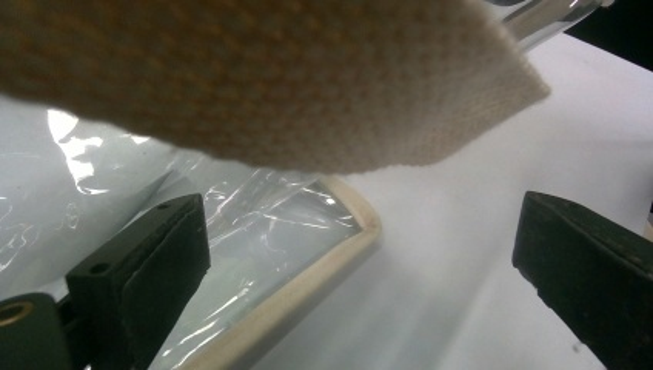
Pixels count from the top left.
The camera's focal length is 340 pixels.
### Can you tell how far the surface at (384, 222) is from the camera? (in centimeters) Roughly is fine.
The camera is 18 cm from the surface at (384, 222).

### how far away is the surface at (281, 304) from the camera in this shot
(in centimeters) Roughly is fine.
It's about 13 cm away.

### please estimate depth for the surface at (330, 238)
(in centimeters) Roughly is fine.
Roughly 16 cm.

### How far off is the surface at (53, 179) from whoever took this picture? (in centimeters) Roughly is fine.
The surface at (53, 179) sits about 16 cm away.

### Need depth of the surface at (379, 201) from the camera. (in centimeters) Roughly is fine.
It's about 19 cm away.

